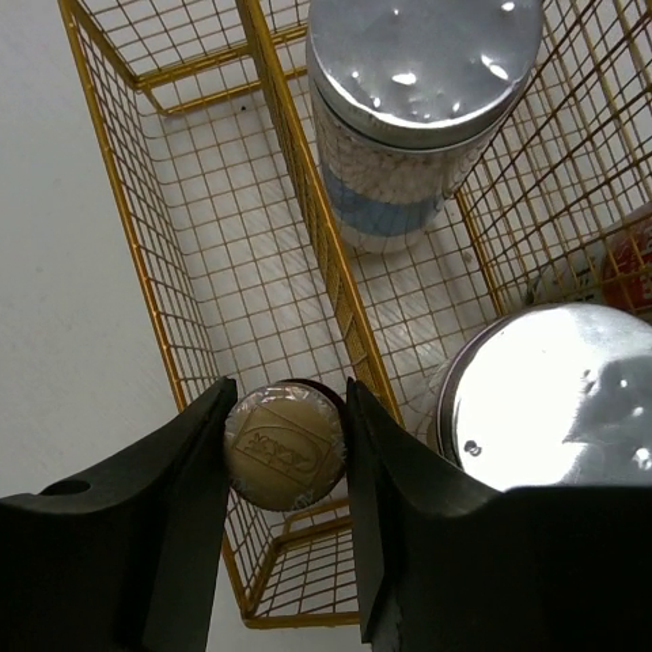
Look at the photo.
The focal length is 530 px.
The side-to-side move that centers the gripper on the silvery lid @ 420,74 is 3.2 cm to the right.
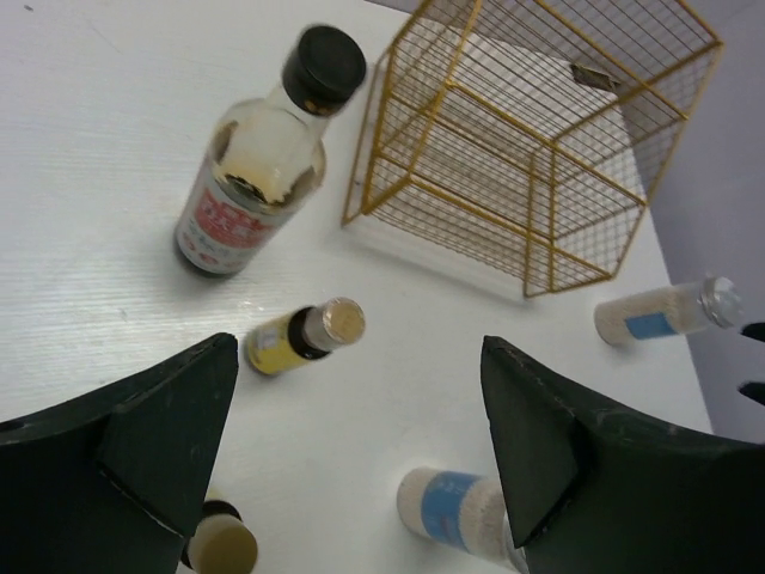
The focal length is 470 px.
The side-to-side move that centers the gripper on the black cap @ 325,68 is 1.5 cm to the left.
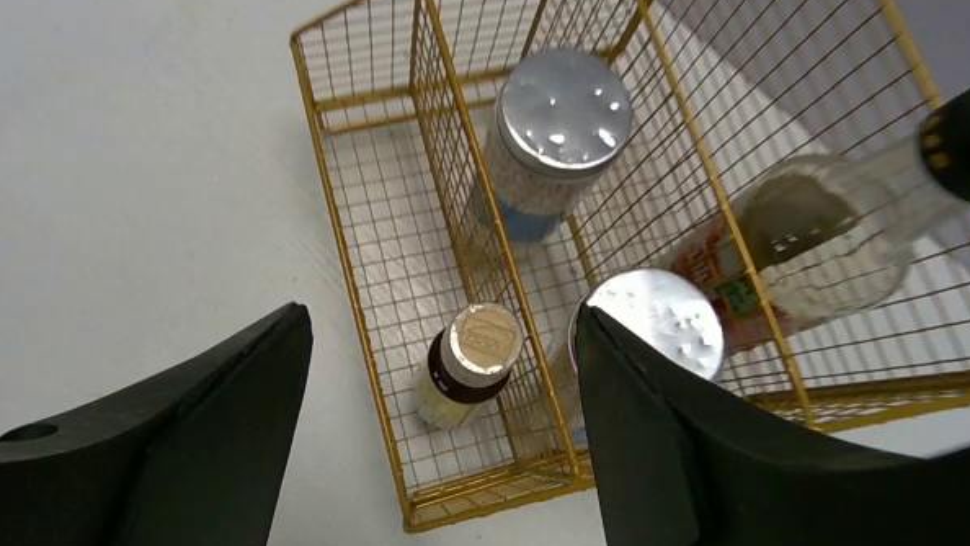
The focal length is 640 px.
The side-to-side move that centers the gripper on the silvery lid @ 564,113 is 4.5 cm to the right.
